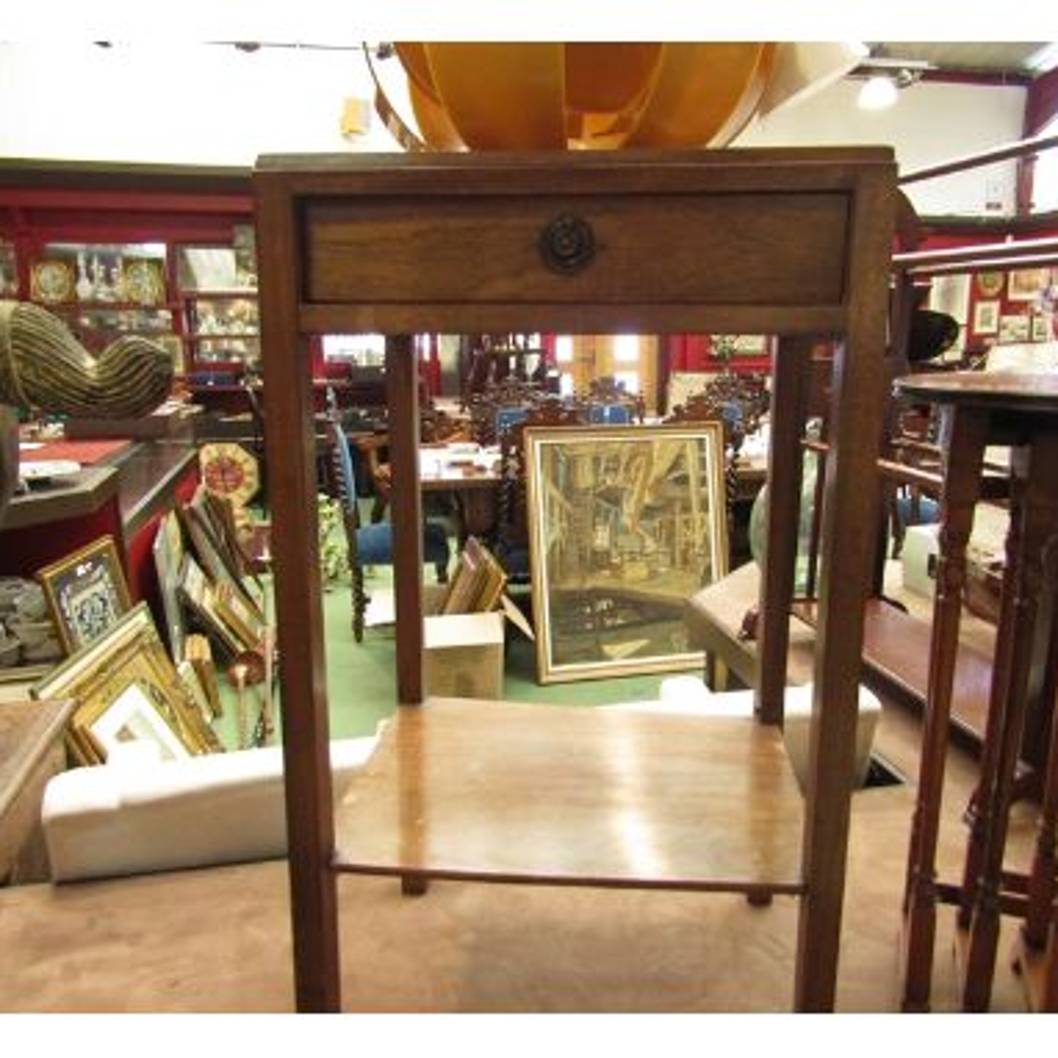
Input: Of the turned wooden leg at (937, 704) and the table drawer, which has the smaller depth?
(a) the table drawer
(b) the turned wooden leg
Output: a
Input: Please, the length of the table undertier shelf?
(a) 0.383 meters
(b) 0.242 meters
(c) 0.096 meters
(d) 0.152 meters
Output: a
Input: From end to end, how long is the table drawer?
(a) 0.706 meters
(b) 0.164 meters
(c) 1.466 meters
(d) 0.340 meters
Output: d
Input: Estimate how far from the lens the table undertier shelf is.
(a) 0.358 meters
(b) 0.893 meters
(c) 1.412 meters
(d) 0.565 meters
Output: b
